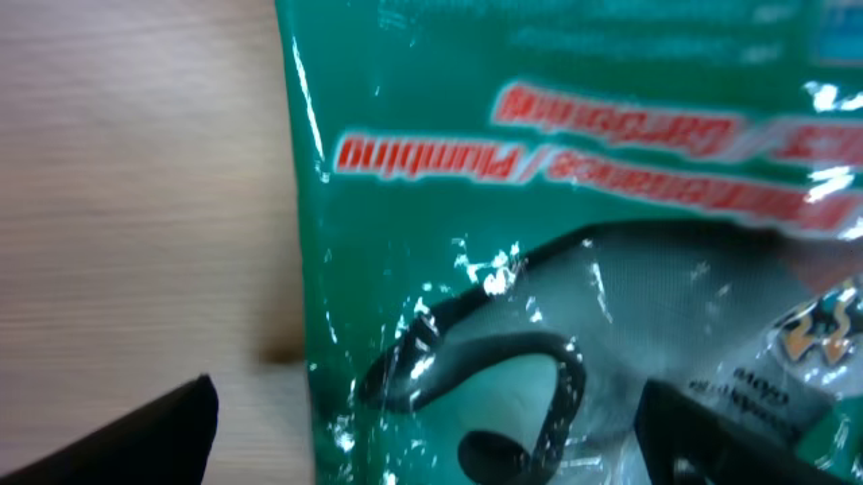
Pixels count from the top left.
Under 0.1 m from my fingertips to the packet?

Yes

